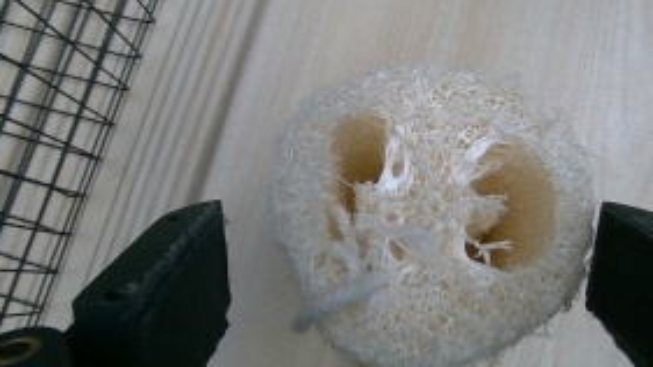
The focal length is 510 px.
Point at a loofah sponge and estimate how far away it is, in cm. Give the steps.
Pixel: (435, 203)
Edge pixels: (286, 246), (589, 183)
Size in the image = sqrt((589 - 286)^2 + (246 - 183)^2) = 309 px
True size ≈ 5.8 cm
Depth = focal length * true size / size in the image = 510 * 5.8 / 309 = 9.6 cm
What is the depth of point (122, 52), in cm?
18.0
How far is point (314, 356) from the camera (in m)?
0.165
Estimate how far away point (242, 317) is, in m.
0.167
